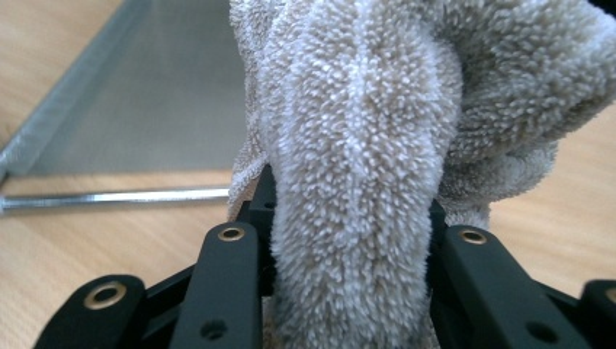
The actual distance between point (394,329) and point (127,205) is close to 18.6 cm.
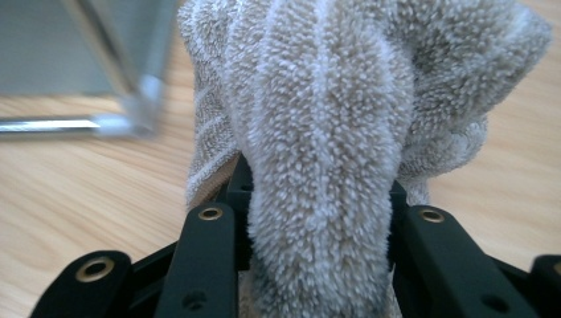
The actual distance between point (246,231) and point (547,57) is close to 24.8 cm.
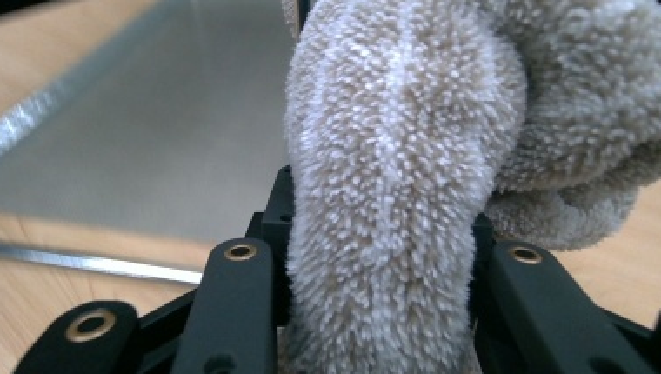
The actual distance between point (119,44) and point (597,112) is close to 44.9 cm.
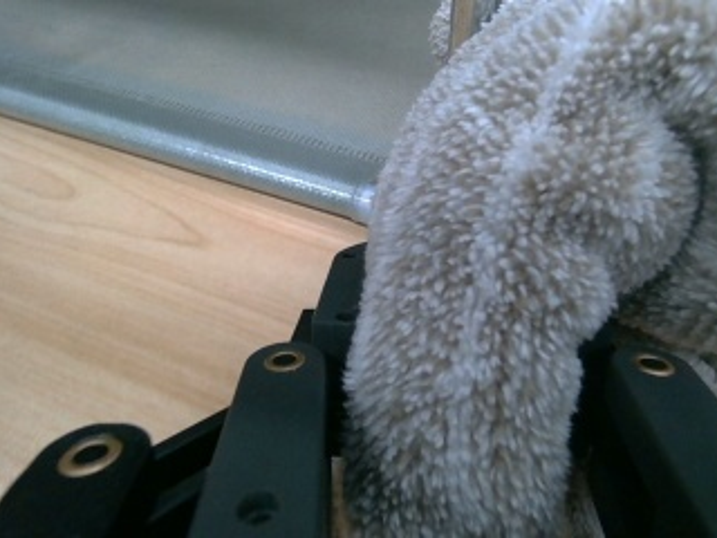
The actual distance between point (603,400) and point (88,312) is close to 12.7 cm.
